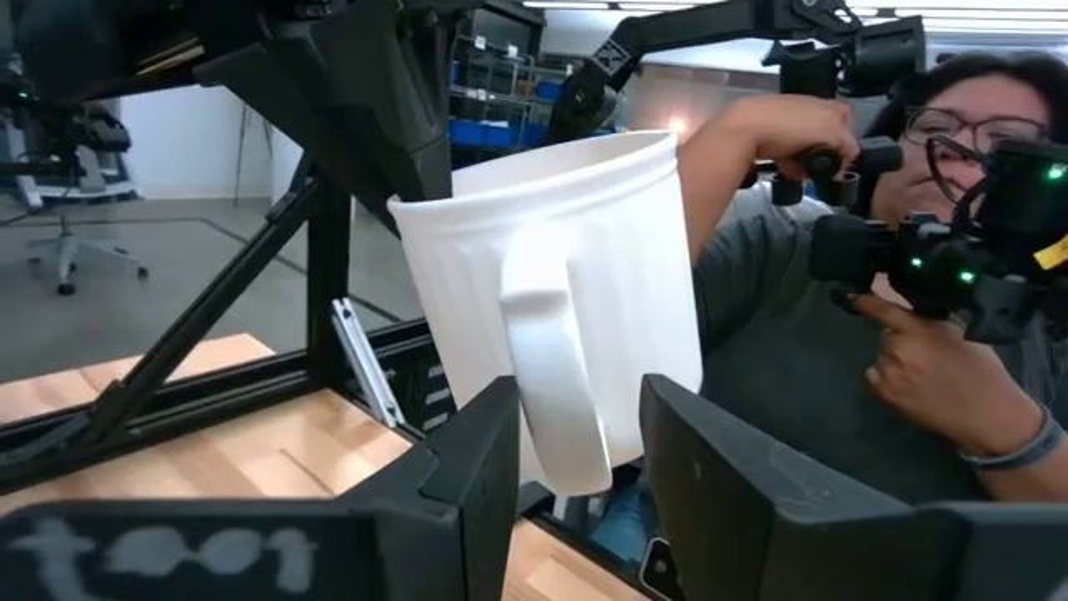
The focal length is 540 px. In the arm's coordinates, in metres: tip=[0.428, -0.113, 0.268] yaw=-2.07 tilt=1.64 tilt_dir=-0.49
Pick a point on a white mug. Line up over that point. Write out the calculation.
White mug: at (546, 256)
Where the gripper would land: (587, 400)
Gap right in the picture ≈ -0.010 m
Gap up in the picture ≈ 0.018 m
Picture right, in the arm's axes = (cos(yaw), sin(yaw)) = (cos(-2.07), sin(-2.07)) = (-0.479, -0.878)
Picture up, in the arm's axes = (-sin(yaw), cos(yaw)) = (0.878, -0.479)
Move = gap right × picture right + gap up × picture up = -0.010 × (-0.479, -0.878) + 0.018 × (0.878, -0.479) = (0.021, 0.000) m
Target = tip + move = (0.428, -0.113) + (0.021, 0.000) = (0.449, -0.113) m
Length of the move = √(0.021² + 0.000²) = 0.021 m
Lined up before the move (within 0.02 m)? 0.021 ≥ 0.02, so no
